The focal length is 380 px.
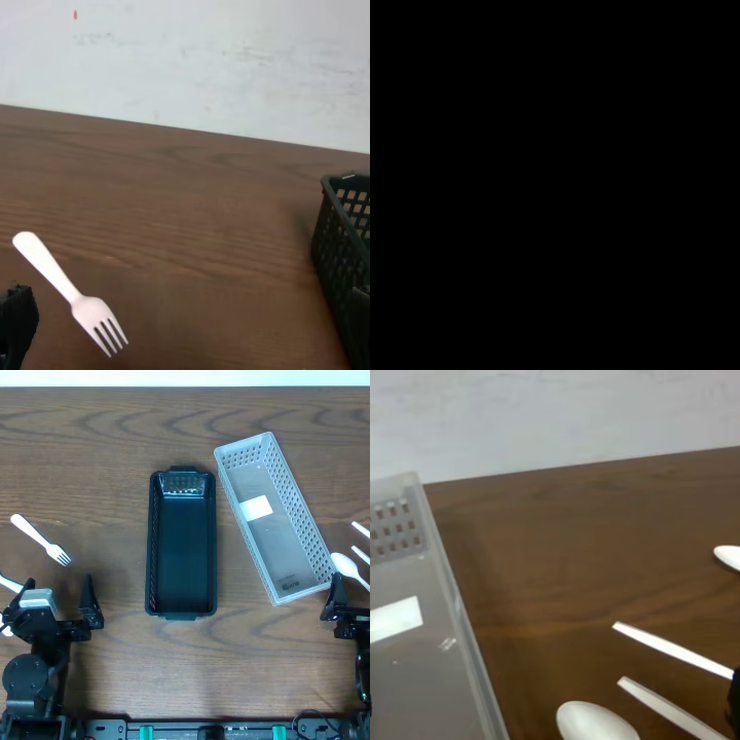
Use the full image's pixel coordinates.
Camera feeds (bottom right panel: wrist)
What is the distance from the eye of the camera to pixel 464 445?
1.827ft

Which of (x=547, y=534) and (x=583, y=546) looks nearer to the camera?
(x=583, y=546)

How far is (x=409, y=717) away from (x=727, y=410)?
56.6cm

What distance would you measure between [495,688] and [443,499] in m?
0.346

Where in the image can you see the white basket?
[468,655]

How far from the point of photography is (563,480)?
564mm

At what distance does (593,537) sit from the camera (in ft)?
1.415

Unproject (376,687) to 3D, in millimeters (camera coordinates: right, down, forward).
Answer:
(-137, 101, 287)

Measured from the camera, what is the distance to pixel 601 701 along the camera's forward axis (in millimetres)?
262

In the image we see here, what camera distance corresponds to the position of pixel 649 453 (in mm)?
594

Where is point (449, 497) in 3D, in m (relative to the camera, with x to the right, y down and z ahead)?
(-0.154, -0.085, 0.556)

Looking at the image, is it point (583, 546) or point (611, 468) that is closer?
point (583, 546)

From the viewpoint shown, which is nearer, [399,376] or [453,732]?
[453,732]

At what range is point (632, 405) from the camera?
1.797 feet

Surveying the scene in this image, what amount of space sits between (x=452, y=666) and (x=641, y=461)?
0.426 meters

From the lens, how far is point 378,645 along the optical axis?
0.323 meters

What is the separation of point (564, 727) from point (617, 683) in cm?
5.0

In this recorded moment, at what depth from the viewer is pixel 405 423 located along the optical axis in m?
0.530
